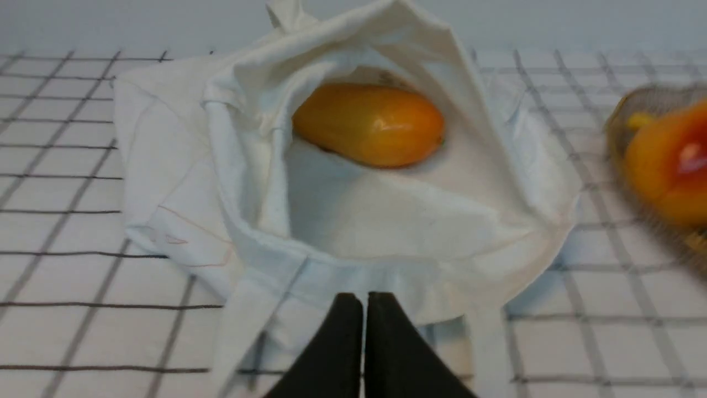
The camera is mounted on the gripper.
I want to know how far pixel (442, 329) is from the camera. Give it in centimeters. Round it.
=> 30 centimeters
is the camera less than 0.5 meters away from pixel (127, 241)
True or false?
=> true
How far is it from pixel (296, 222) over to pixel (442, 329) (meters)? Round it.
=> 0.12 meters
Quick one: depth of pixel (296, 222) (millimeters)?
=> 340 millimeters
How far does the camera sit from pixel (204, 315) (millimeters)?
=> 298 millimeters
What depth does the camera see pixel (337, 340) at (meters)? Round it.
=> 0.09 meters
